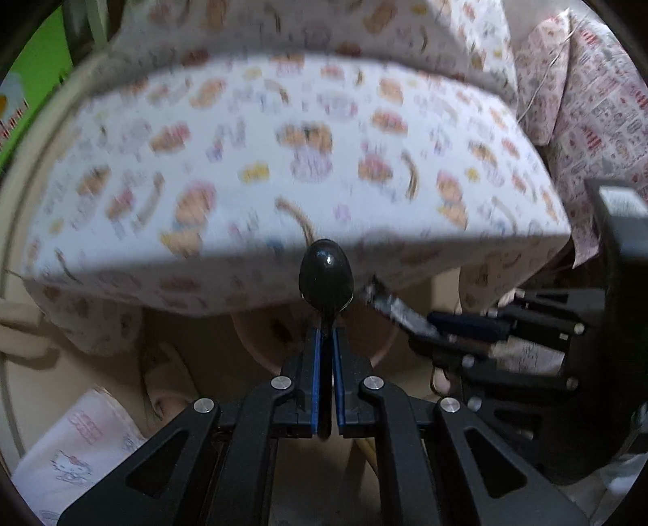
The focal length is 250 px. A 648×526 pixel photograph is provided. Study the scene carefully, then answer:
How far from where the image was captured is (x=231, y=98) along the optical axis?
0.158 metres

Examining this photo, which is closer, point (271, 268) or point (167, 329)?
point (271, 268)

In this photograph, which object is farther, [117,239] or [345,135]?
[345,135]

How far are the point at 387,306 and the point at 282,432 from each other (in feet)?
0.391

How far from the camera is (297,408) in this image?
69 millimetres

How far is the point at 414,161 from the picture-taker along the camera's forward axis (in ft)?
0.526

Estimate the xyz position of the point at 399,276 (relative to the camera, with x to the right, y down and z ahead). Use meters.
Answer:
(0.070, 0.006, 0.218)

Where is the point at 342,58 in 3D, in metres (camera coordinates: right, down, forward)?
(0.022, -0.231, 0.199)

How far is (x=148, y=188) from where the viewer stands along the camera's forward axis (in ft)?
0.409

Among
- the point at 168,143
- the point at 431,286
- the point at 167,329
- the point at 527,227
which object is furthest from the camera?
the point at 431,286

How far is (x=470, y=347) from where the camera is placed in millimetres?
118

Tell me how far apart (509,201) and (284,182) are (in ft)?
0.624

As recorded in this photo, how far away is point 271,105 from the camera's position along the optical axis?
159mm

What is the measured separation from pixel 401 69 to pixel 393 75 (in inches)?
1.22

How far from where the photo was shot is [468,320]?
0.451ft

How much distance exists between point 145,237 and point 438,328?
19.6cm

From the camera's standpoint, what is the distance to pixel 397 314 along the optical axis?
162 millimetres

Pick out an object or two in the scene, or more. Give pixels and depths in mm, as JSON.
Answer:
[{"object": "black plastic spoon", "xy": [326, 273], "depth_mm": 123}, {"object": "pinkish bin", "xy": [377, 344], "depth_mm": 348}]
